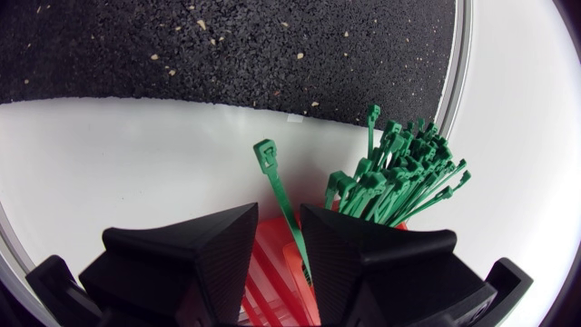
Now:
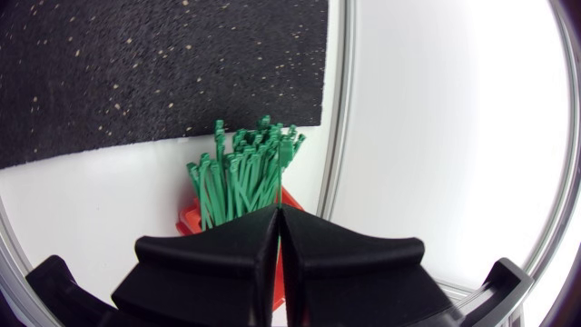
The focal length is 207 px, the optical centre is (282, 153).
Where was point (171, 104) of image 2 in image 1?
[300, 55]
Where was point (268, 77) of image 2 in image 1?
[408, 67]
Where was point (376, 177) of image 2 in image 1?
[455, 213]
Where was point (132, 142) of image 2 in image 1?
[215, 99]
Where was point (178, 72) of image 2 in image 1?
[321, 9]
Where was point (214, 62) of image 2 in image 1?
[367, 19]
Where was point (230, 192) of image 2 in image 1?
hidden
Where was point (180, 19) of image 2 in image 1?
out of view
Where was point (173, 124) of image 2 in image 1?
[295, 90]
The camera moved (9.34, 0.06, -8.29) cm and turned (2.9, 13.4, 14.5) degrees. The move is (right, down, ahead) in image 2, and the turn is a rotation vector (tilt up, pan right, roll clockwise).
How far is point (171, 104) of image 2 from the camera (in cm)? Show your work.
Same point in image 1: (300, 55)
Lens distortion: too large to triangulate
Depth ≈ 20.6 cm
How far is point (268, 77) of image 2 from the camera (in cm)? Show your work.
Same point in image 1: (408, 67)
Lens distortion: too large to triangulate
Depth ≈ 30.9 cm
